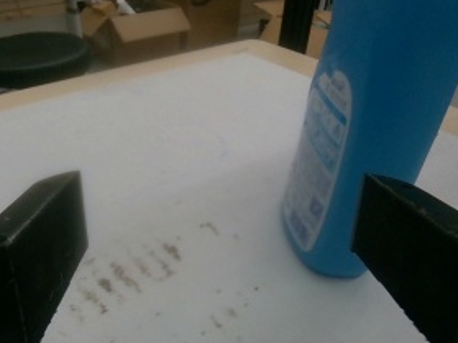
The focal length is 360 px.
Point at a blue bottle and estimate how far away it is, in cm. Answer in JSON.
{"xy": [404, 25], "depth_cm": 12.8}
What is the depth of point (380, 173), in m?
0.16
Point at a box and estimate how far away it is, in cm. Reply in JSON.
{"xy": [143, 36], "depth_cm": 216.6}
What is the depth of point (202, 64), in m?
0.49
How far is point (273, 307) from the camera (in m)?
0.19
